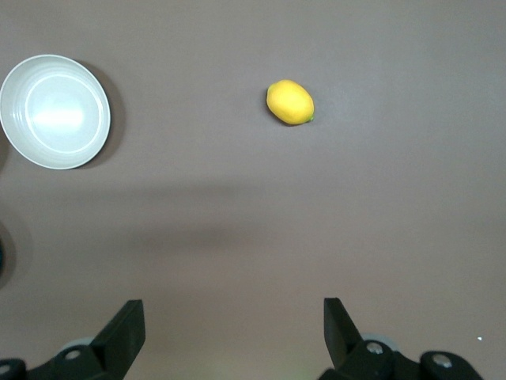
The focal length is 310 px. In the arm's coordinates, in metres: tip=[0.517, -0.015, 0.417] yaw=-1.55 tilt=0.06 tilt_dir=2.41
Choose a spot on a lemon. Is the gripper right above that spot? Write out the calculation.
Lemon: at (290, 101)
Where the gripper would land: (255, 188)
Offset right in the image: about 0.061 m
Offset up in the image: about 0.152 m
Image right, in the arm's axes = (cos(yaw), sin(yaw)) = (cos(-1.55), sin(-1.55)) = (0.021, -1.000)
Image up, in the arm's axes = (-sin(yaw), cos(yaw)) = (1.000, 0.021)
Move = offset right * image right + offset up * image up = 0.061 * (0.021, -1.000) + 0.152 * (1.000, 0.021) = (0.153, -0.058) m
Goal = tip + move = (0.517, -0.015) + (0.153, -0.058) = (0.670, -0.073) m
Length of the move = sqrt(0.153^2 + (-0.058)^2) = 0.164 m
Lined up (within 0.02 m)? 0.164 >= 0.02, so no
